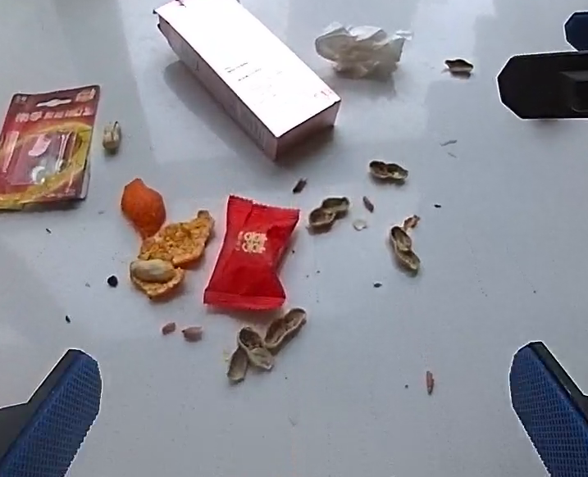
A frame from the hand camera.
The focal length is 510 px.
(1) Which one is more in the foreground, the spot at pixel column 196, row 377 or the spot at pixel column 225, row 211?
Solution: The spot at pixel column 196, row 377
(2) Distance from camera: which is greater, the spot at pixel column 268, row 383 or the spot at pixel column 458, row 95?
Solution: The spot at pixel column 458, row 95
(3) What's the range from the camera to the spot at pixel column 120, row 113? Round it.
Solution: 14 inches
